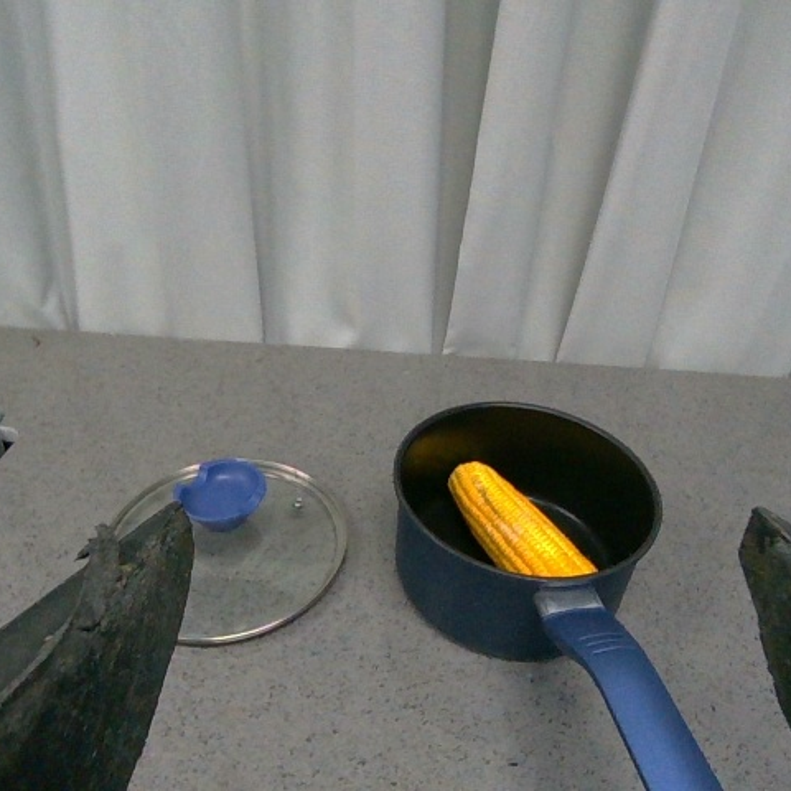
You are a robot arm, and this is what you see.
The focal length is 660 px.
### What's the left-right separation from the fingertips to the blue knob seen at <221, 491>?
Looks like 132 mm to the left.

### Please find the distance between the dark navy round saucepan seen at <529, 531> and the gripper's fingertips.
330 mm away.

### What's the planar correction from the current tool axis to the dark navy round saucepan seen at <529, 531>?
You'd move 73 mm to the right and 209 mm down.

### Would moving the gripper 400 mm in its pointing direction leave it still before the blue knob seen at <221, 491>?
no

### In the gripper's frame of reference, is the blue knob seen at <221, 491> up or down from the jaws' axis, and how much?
The TCP, moving up or down in the gripper's own frame to center on the blue knob seen at <221, 491>, needs to go 207 mm down.

